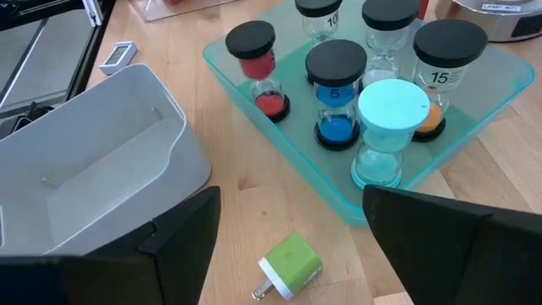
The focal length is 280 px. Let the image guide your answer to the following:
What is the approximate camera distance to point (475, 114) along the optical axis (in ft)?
0.874

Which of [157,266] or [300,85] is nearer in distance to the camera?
[157,266]

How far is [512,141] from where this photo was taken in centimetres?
25.0

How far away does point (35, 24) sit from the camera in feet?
2.037

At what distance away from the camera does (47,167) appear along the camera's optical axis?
31.1cm

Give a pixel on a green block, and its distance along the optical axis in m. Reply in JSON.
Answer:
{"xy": [288, 264], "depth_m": 0.202}

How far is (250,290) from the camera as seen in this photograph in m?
0.227

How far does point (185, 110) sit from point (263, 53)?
0.161 metres

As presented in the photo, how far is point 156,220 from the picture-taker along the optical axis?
0.249 ft

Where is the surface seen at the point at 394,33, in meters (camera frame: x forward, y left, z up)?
(0.230, -0.105, 0.099)

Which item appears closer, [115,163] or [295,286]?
[295,286]

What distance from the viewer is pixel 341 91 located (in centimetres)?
21.5

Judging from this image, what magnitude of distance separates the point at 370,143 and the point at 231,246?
151 mm

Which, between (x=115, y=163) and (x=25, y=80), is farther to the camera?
(x=25, y=80)

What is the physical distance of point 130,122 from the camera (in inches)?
13.24

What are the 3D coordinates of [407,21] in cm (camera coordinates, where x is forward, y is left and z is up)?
(22.1, -11.2, 10.5)

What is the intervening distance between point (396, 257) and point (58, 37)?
2.344ft

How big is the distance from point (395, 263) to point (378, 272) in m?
0.149
